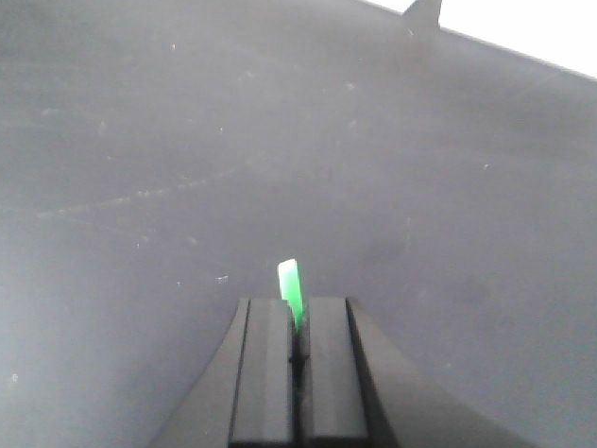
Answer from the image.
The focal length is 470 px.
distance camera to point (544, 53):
13 in
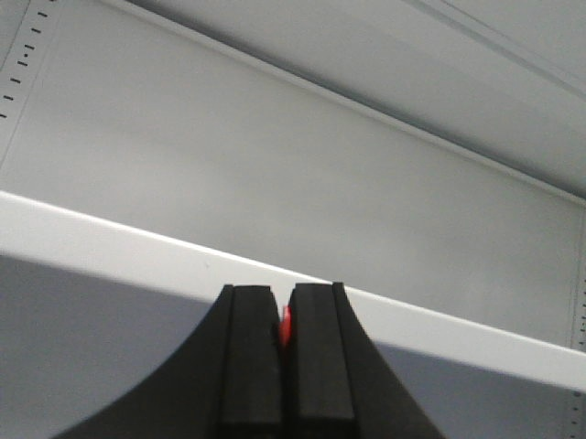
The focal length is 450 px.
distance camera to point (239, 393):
3 in
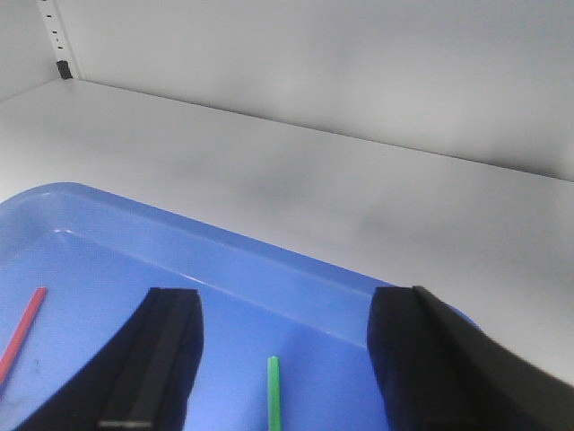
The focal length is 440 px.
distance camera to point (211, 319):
10 in
